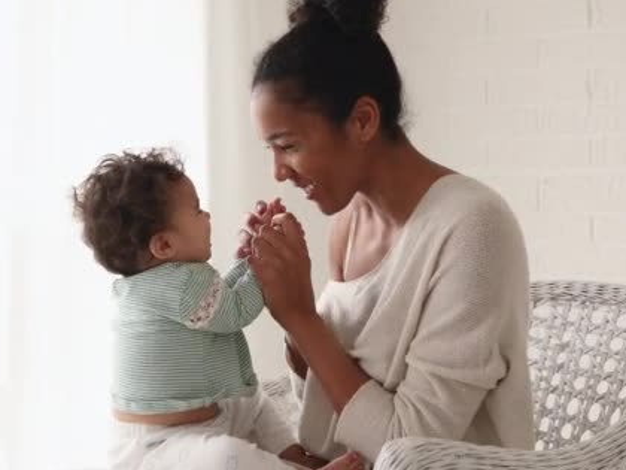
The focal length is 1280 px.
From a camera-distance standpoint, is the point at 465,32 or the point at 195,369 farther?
the point at 465,32

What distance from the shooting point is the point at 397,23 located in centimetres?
340

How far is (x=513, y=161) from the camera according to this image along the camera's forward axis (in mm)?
3191

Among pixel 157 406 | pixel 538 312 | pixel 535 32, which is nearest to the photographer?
pixel 157 406

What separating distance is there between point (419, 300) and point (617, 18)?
1572mm

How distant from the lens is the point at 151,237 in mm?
1768

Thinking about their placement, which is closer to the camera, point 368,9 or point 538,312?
point 368,9

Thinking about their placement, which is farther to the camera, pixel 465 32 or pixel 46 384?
pixel 465 32

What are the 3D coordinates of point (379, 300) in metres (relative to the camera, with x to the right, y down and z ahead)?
(0.09, 0.09, 1.81)

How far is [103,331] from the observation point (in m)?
2.67

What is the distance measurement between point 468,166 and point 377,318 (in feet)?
5.05

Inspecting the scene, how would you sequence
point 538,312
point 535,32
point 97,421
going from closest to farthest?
point 538,312, point 97,421, point 535,32

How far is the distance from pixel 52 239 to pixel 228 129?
72cm

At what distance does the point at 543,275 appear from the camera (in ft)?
10.4

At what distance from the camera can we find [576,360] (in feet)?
6.78

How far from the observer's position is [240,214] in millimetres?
3156

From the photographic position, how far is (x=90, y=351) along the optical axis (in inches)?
104

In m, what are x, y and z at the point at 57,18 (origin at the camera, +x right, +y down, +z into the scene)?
(-0.51, -0.43, 2.54)

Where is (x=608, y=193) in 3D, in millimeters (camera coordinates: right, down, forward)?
(708, -100, 3060)

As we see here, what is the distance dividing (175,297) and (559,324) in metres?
0.70

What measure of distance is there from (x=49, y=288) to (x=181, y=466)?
0.93 meters

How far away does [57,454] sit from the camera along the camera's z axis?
2.55m

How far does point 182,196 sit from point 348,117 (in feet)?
0.84
